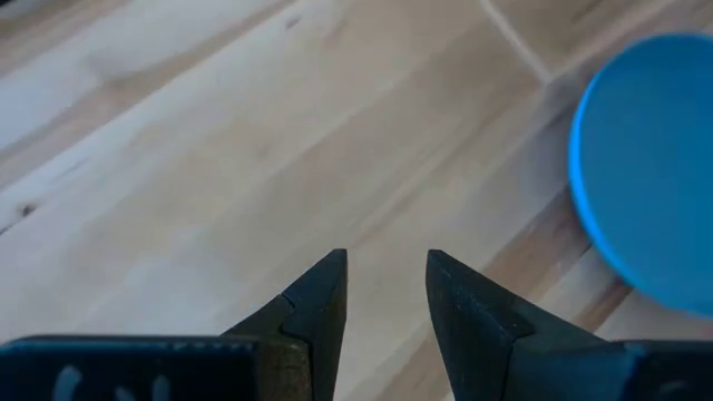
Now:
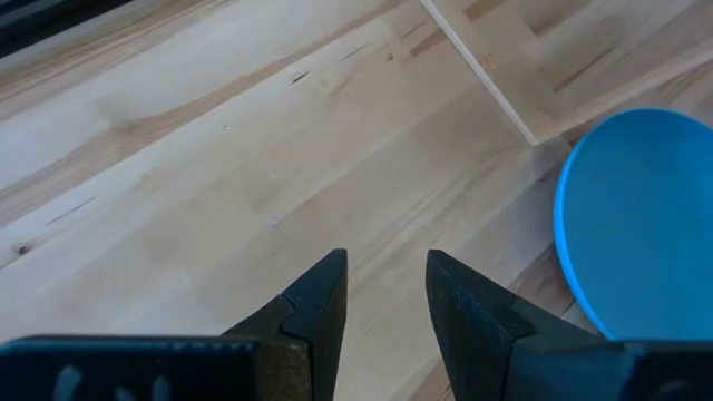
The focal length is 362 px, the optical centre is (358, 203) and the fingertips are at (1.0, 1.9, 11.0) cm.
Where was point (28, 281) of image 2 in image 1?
[34, 241]
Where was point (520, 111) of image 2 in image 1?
[533, 47]
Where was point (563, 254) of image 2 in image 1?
[579, 198]
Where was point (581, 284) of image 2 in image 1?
[599, 229]
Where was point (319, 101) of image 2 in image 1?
[315, 48]
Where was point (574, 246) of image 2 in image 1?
[591, 190]
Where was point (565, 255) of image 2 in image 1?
[582, 200]
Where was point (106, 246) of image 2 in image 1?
[107, 204]
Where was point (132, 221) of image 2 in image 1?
[131, 177]
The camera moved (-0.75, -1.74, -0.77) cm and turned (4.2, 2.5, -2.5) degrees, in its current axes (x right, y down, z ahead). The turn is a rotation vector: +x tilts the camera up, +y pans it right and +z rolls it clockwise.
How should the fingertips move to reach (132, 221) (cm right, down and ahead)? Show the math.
Same point in image 1: (131, 177)
Lens distortion: small
Without the rotation = (131, 177) rotated by (-4.2, -2.5, 2.5) degrees = (110, 193)
Parallax in y = 193 − 221 = -28 px
Pixels from centre = 193 − 203 = -10 px
Depth = (focal length × move down − pixels from centre × move ahead) / parallax = (362 × (-1.74) − (-10) × (-0.77)) / (-28) = (-629.88 − 7.7) / (-28) = -637.58 / (-28) = 22.8 cm
Right of the camera ≈ -14.5 cm
Down from the camera ≈ 1.1 cm
Offset = (right, down, depth) − fingertips = (-14.5, 1.1, 22.8) − (1.0, 1.9, 11.0) = (-15.5, -0.8, 11.8) cm
Would closing now pinch that exact spot? no
